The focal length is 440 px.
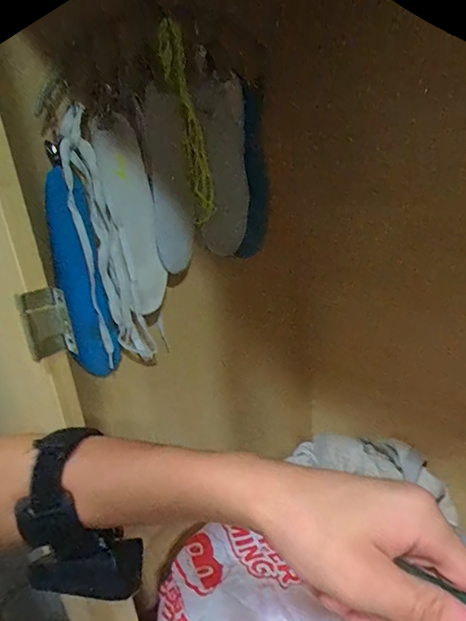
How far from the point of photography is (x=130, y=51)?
0.54 meters

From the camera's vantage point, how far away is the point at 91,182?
525mm

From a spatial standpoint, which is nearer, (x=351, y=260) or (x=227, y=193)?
(x=227, y=193)

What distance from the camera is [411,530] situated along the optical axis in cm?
20.5

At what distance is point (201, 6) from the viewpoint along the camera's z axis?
578 mm

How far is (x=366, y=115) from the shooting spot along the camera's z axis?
0.78 m

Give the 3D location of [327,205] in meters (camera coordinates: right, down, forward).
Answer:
(0.175, -0.196, 0.821)

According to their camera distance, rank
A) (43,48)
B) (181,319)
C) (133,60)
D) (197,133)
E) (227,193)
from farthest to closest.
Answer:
(181,319), (227,193), (197,133), (133,60), (43,48)

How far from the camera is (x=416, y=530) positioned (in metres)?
0.20

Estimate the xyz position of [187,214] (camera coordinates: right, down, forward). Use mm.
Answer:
(-68, -142, 652)

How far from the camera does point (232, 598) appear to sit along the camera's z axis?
1.910 ft

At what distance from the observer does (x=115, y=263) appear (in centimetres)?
54.7

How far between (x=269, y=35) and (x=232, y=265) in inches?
14.08

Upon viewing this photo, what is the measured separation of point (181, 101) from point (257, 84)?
0.459ft

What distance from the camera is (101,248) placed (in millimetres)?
539

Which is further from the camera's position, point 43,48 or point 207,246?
point 207,246

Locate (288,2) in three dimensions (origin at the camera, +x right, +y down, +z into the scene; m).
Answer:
(0.082, -0.455, 0.651)

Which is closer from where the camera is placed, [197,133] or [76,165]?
[76,165]

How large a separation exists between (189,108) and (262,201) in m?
0.20

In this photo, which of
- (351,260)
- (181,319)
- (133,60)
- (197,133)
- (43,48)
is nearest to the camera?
(43,48)

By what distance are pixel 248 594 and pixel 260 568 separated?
0.04 m

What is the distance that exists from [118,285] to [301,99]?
0.44m

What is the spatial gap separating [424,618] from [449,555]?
0.102 ft
